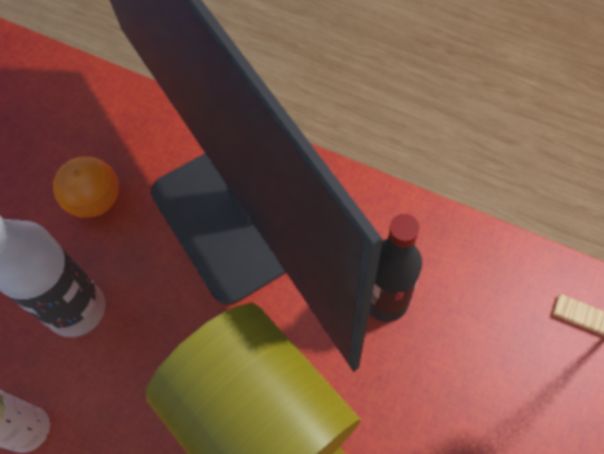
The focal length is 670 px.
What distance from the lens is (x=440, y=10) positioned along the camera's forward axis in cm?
221.0

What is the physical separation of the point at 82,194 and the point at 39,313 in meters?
0.174

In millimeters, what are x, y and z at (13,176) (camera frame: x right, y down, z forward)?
(-410, -72, 981)

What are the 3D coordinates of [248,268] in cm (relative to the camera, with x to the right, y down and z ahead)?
(-7.1, 5.5, 89.8)

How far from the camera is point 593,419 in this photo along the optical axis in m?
0.808

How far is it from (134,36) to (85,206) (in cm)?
22.9

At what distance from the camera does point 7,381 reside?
2.812 feet

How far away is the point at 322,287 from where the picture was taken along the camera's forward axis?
24.86 inches

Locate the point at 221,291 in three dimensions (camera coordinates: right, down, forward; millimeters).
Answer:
(-105, 84, 885)

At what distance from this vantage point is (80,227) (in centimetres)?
94.3

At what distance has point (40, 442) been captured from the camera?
2.670ft

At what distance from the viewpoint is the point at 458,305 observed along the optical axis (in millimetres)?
875

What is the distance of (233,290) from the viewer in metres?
0.886

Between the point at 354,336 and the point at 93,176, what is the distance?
0.451m

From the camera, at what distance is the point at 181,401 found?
1.549 feet
